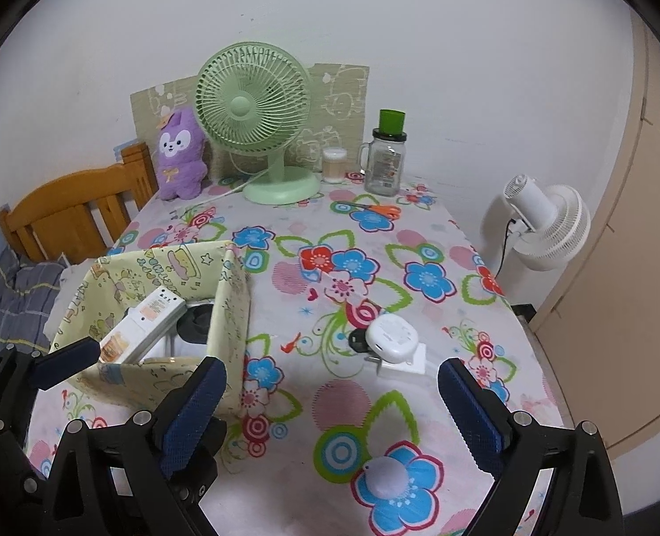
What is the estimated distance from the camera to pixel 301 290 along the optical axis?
35.3 cm

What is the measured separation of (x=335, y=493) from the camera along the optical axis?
173 millimetres

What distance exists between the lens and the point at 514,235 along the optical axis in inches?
25.33

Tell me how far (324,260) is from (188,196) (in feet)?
1.255

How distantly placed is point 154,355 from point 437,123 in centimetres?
74.3

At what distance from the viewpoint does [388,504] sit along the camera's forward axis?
0.163m

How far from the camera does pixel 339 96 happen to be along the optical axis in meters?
0.544

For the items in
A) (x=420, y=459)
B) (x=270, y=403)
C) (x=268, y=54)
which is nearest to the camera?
(x=420, y=459)

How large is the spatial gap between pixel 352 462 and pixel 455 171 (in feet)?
2.429

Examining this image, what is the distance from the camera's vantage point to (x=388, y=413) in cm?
23.2

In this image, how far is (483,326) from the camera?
31.2cm

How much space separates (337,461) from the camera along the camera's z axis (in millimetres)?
196

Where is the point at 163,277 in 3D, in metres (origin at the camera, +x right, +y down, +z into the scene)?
(-0.197, 0.009, 0.279)

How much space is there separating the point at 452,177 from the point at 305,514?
0.801 m

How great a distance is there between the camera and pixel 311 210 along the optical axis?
0.508 meters

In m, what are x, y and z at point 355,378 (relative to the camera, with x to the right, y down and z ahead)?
(0.026, 0.112, 0.262)

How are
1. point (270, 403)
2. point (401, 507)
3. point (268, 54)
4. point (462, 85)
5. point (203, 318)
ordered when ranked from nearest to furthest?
point (401, 507) < point (270, 403) < point (203, 318) < point (268, 54) < point (462, 85)

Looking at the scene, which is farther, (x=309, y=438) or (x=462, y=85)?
(x=462, y=85)

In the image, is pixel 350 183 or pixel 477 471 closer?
pixel 477 471

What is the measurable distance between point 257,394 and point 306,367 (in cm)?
5.9

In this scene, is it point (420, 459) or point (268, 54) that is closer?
point (420, 459)

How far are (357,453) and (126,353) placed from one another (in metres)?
0.242

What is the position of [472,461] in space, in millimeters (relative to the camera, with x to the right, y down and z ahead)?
(139, 184, 187)
